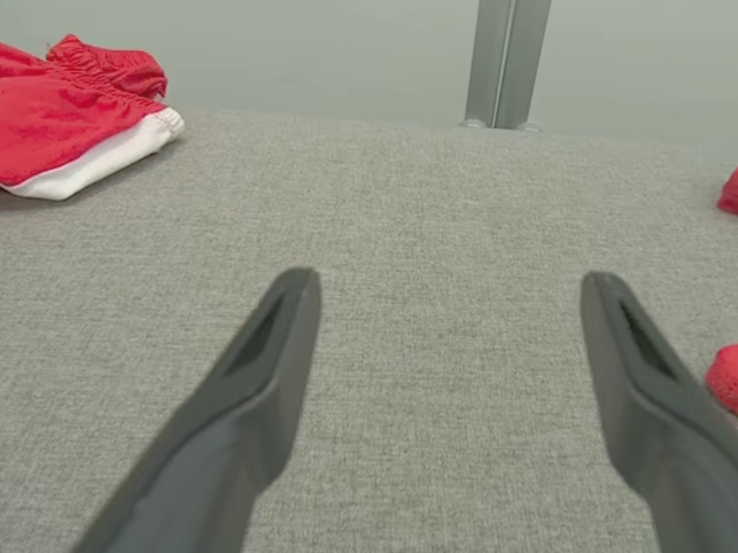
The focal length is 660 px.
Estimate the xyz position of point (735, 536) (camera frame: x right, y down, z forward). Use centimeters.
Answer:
(3.5, 2.5, 6.0)

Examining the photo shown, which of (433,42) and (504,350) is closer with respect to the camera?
(504,350)

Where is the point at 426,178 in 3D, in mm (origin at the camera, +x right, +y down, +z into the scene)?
(31, -52, 341)

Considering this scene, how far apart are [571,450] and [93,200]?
240 millimetres

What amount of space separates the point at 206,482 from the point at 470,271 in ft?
0.698

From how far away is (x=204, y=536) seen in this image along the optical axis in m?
0.070

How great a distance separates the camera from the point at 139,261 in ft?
0.903

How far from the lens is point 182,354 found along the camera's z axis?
234 mm

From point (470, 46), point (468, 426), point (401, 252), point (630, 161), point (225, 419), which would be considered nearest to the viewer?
point (225, 419)

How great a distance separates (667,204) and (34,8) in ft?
2.158

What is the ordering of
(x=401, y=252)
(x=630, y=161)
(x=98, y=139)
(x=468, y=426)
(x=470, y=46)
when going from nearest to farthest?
(x=468, y=426) < (x=401, y=252) < (x=98, y=139) < (x=630, y=161) < (x=470, y=46)

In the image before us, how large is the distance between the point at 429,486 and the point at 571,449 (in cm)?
4.8

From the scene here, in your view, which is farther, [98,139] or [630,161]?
[630,161]

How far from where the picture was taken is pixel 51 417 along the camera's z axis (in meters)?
0.214

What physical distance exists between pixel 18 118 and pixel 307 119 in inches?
6.30

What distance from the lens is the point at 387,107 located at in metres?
0.727

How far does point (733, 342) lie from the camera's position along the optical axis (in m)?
0.243

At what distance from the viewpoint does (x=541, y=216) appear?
314 mm

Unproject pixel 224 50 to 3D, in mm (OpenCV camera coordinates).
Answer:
(-151, -241, 700)

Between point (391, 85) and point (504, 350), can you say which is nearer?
point (504, 350)

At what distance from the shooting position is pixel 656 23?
65.1cm

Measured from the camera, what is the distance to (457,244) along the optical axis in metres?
0.291

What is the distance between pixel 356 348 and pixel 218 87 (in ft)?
1.852
